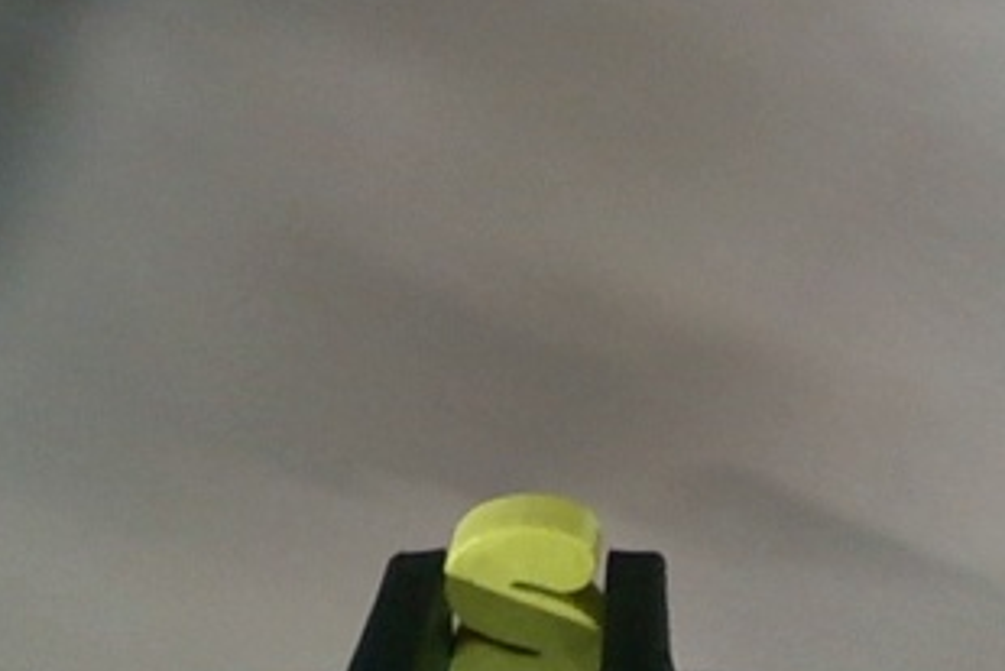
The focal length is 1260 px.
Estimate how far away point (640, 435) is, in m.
0.195
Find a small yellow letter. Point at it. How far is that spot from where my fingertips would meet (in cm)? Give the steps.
Where the fingertips would meet: pixel (527, 625), depth ≈ 16.4 cm
Small yellow letter: pixel (526, 581), depth ≈ 14.6 cm
Ahead = object depth − fingertip depth = 14.6 − 16.4 = -1.8 cm
Right of the fingertips ≈ 0.1 cm
Down from the fingertips ≈ -1.2 cm
Total distance = √(ahead² + right² + down²) = √((-1.8)² + 0.1² + (-1.2)²) = 2.2 cm
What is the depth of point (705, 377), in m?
0.191
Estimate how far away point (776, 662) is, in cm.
20.1
